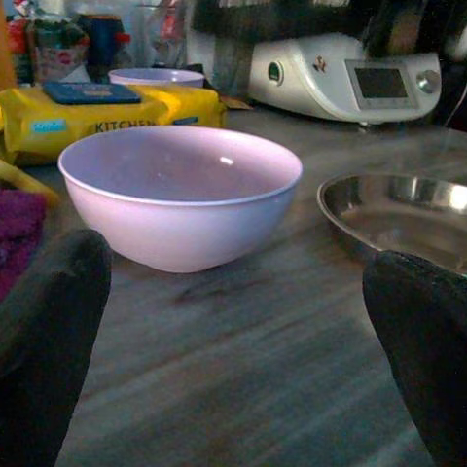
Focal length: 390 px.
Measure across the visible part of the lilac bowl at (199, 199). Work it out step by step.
Real size ≈ 11.3 cm
Endpoints: (69, 195), (290, 202)
Apparent size = √((290 − 69)² + (202 − 195)²) = 221 px
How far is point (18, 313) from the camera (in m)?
0.06
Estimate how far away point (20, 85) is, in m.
0.50
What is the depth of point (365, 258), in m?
0.23
